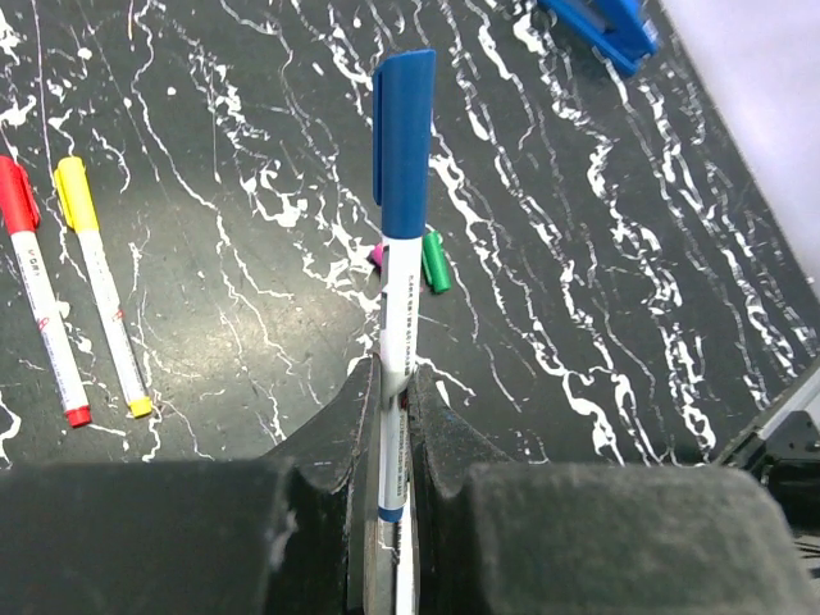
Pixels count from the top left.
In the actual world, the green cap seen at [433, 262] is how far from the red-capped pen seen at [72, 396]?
0.22 m.
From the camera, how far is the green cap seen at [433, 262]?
0.34 m.
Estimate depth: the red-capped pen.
0.24 m.
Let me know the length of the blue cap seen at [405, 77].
0.04 m.
